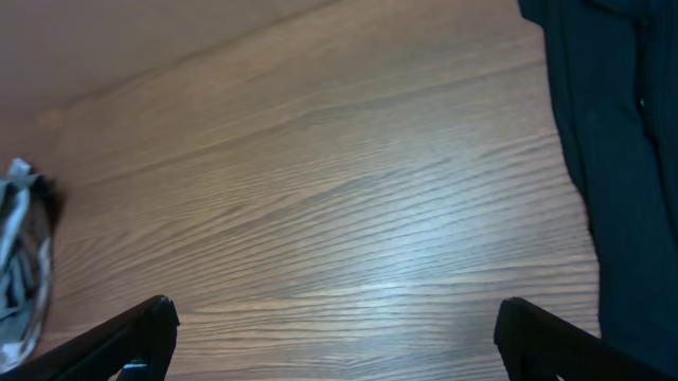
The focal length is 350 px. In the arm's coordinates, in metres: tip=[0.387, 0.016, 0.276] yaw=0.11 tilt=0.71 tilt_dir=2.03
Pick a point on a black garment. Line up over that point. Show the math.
Black garment: at (596, 51)
Where the gripper would land: (413, 282)
Gap right in the picture ≈ 0.186 m
Gap up in the picture ≈ 0.219 m
Picture right, in the arm's axes = (cos(yaw), sin(yaw)) = (cos(0.11), sin(0.11)) = (0.994, 0.110)
Picture up, in the arm's axes = (-sin(yaw), cos(yaw)) = (-0.110, 0.994)
Move = gap right × picture right + gap up × picture up = 0.186 × (0.994, 0.110) + 0.219 × (-0.110, 0.994) = (0.161, 0.238) m
New position = tip + move = (0.387, 0.016) + (0.161, 0.238) = (0.548, 0.254) m
Distance to move = √(0.161² + 0.238²) = 0.287 m
Lined up already (within 0.02 m)? 0.287 ≥ 0.02, so no
